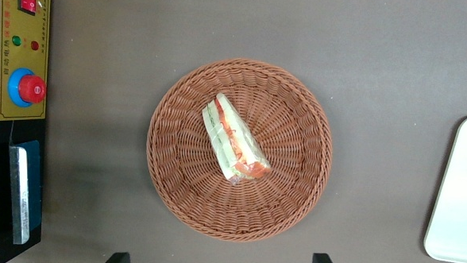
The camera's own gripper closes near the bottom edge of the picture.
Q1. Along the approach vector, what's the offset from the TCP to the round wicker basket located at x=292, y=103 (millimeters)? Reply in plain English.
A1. The gripper's remaining advance to be level with the round wicker basket located at x=292, y=103 is 350 millimeters.

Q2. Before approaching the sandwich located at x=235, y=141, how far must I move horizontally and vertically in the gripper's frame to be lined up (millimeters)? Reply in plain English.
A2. In the gripper's own frame, pointing the fingers straight at the sandwich located at x=235, y=141 calls for a shift of 2 millimeters to the left and 31 millimeters up.

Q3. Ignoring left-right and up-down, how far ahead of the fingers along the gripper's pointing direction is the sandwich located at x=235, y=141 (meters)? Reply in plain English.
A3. In the pointing direction, the distance still to close between the jaws and the sandwich located at x=235, y=141 is 0.278 meters.

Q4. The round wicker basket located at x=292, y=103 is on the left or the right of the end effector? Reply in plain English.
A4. The round wicker basket located at x=292, y=103 is positioned to the gripper's right.

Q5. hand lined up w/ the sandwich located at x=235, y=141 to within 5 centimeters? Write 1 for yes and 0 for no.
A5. 1

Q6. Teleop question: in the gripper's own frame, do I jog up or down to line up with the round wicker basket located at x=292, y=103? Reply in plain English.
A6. To aim directly at the round wicker basket located at x=292, y=103, the end effector must shift, in its own frame, up.

